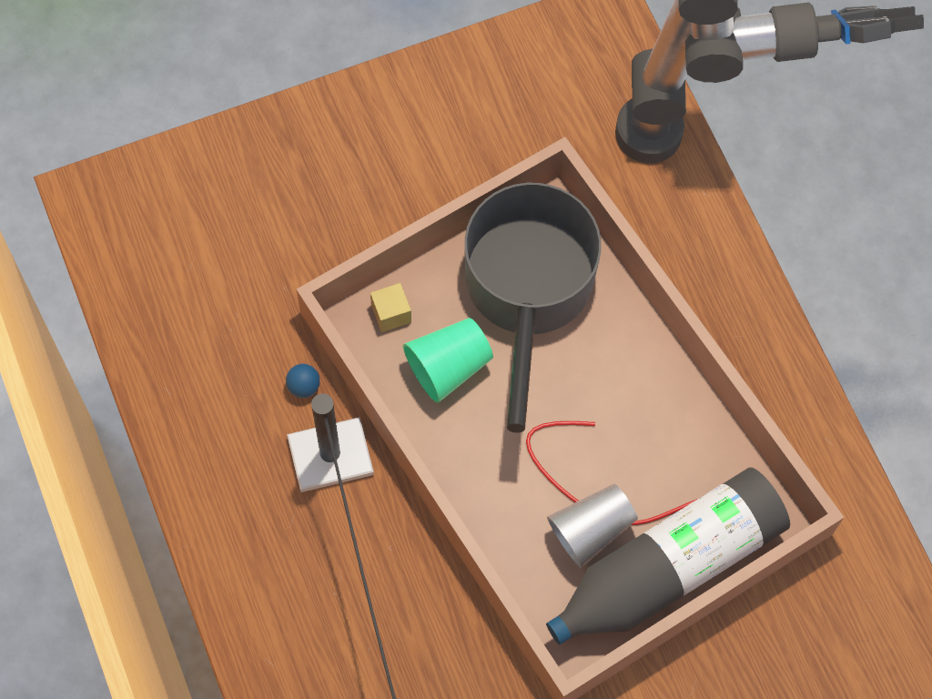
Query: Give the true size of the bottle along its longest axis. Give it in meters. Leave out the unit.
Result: 0.32
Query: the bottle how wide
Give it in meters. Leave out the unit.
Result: 0.09
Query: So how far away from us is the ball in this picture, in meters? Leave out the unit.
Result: 2.42
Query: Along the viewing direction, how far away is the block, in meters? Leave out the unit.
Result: 2.45
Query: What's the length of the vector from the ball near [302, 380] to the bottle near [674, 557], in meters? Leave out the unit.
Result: 0.51
